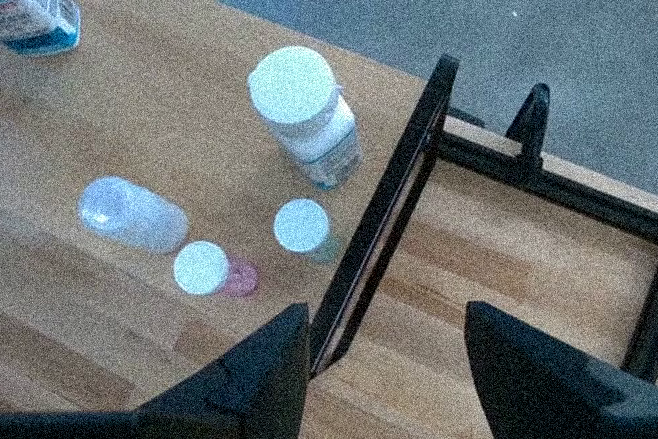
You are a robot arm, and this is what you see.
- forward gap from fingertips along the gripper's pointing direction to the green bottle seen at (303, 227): 10.7 centimetres
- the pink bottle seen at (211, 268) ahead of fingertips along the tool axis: 10.1 centimetres
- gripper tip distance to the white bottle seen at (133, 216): 17.6 centimetres
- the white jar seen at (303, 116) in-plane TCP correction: Left by 3.3 centimetres, up by 4.1 centimetres
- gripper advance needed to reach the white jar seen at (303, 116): 11.0 centimetres
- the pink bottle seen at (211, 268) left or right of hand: Left
